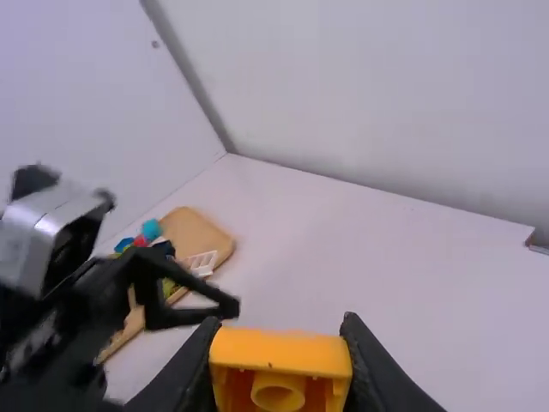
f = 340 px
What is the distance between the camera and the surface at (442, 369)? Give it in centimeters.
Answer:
about 27.0 cm
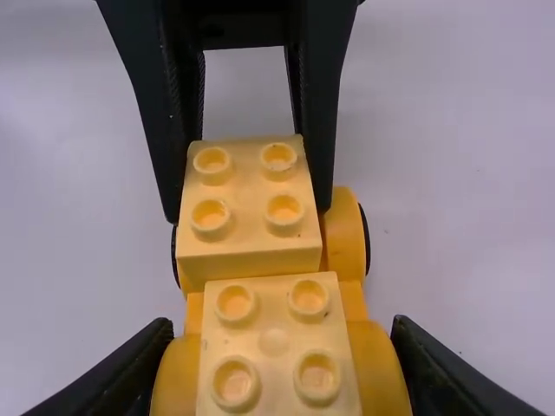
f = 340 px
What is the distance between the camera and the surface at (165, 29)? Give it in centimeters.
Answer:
about 8.1 cm
